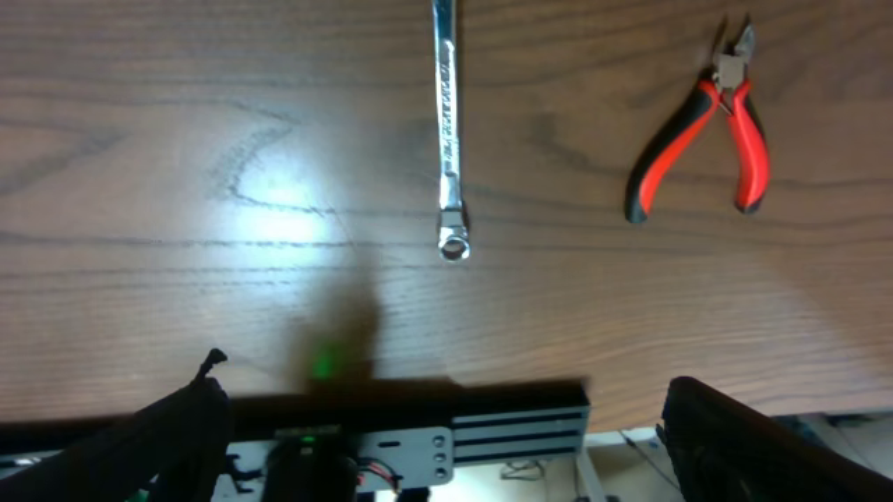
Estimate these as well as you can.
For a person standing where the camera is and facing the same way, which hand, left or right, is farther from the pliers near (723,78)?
left
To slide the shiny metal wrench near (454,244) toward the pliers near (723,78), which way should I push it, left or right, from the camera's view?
right
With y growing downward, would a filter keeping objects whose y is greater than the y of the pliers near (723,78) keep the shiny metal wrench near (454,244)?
yes
